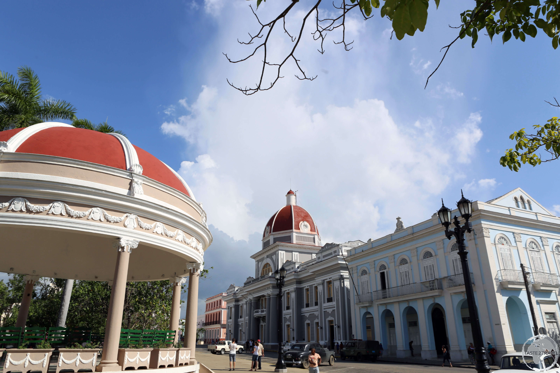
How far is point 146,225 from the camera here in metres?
9.91

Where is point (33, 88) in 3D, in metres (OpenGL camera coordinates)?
(-11.66, 4.66, -17.00)

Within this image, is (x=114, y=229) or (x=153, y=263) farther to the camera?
(x=153, y=263)

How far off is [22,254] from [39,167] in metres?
6.07

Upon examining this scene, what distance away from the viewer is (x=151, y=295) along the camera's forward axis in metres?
22.7

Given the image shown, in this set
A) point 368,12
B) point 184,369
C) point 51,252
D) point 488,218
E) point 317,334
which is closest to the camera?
point 368,12

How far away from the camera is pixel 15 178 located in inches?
336

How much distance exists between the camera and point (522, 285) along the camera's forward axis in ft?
66.8

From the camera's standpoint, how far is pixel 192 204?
12031mm

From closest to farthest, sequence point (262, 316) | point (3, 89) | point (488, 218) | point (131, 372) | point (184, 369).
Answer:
1. point (131, 372)
2. point (184, 369)
3. point (3, 89)
4. point (488, 218)
5. point (262, 316)

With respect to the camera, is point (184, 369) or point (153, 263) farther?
point (153, 263)

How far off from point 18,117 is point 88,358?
499 inches

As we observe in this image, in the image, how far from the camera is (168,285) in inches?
917

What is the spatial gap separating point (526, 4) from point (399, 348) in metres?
26.0

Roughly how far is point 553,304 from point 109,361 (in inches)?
928

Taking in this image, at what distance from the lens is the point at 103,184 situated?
9.40 metres

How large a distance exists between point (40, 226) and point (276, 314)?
118 feet

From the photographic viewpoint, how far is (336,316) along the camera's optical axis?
32.7 meters

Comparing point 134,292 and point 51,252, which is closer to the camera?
point 51,252

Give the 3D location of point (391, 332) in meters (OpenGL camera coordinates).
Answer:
(8.44, -11.02, -27.17)

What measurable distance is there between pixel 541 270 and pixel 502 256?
300 cm

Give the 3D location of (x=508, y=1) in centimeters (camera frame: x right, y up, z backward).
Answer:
(225, 183, -354)

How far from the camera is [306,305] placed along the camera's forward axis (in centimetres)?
3844
